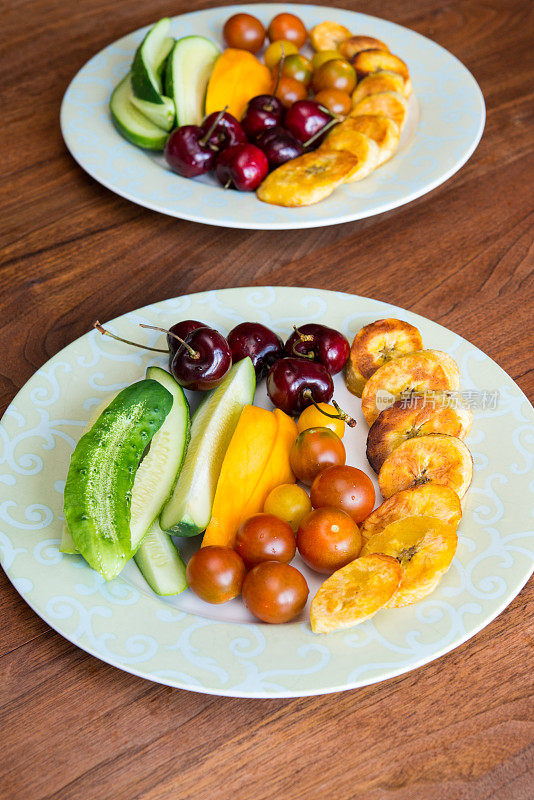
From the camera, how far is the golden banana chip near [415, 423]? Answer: Approximately 0.552 m
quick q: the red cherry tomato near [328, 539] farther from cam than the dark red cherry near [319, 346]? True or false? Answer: False
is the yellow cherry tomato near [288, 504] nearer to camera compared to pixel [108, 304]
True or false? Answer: True
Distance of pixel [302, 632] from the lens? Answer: Approximately 0.488 m
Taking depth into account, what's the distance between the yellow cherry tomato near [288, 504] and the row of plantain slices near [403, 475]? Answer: Approximately 0.053 m
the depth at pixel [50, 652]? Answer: Approximately 0.507 m
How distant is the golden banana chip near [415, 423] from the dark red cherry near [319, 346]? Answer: Approximately 0.067 m
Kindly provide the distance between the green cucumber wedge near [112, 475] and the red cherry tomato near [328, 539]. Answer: Approximately 0.096 m
